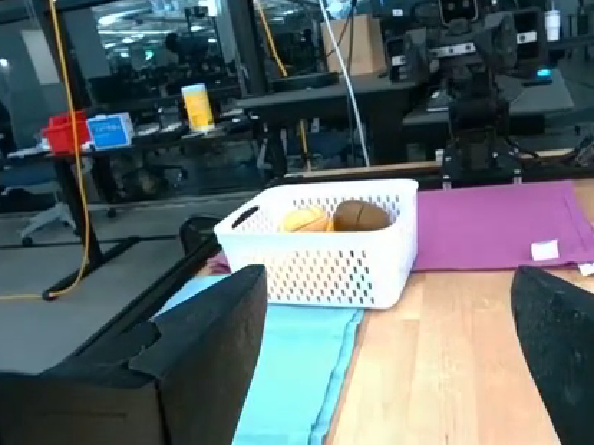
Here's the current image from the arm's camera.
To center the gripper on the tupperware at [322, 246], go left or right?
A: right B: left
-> B
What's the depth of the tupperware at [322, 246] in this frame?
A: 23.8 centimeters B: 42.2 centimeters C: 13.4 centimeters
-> B
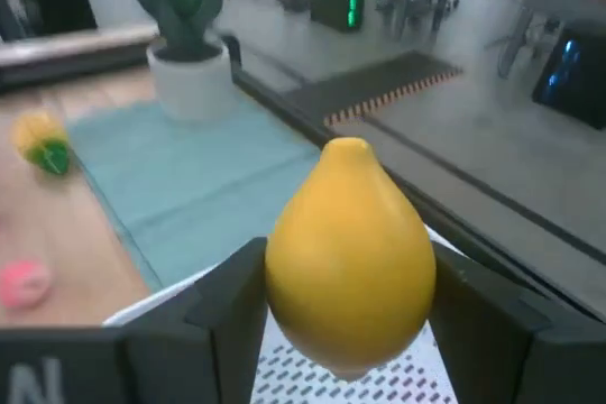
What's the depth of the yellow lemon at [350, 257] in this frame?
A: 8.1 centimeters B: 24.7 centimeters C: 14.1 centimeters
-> A
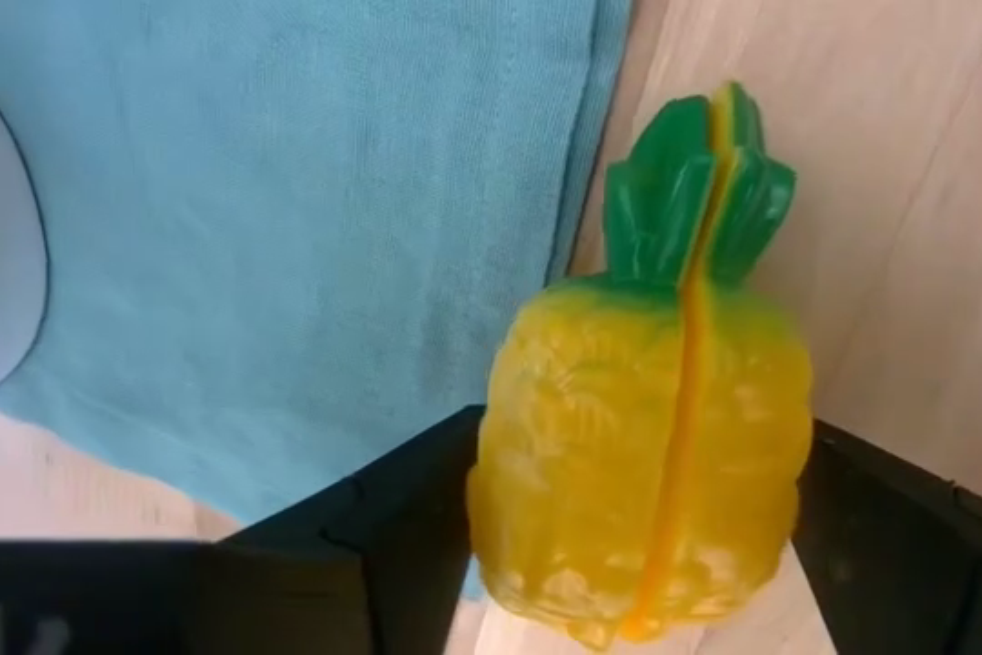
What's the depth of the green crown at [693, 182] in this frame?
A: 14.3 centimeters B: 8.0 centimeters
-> B
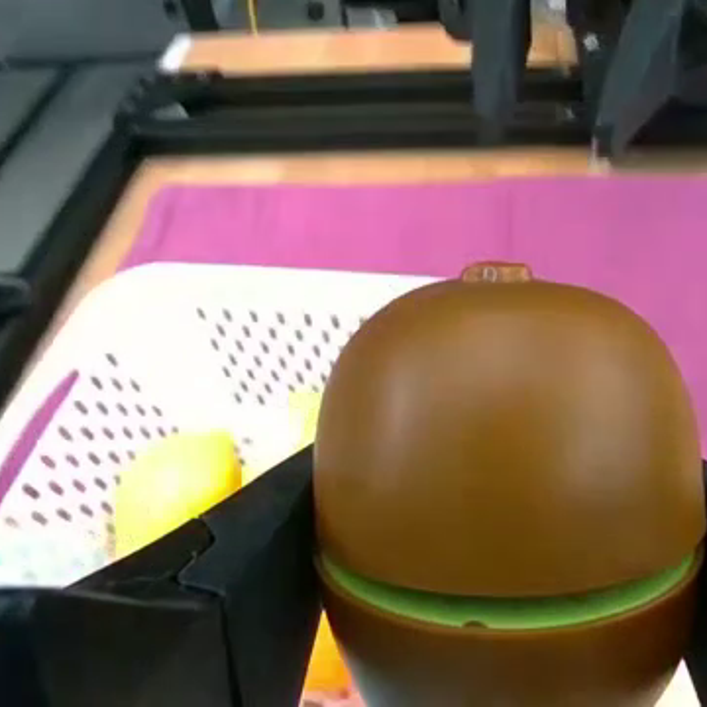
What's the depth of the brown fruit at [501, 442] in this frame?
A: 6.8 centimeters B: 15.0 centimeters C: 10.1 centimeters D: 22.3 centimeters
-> A
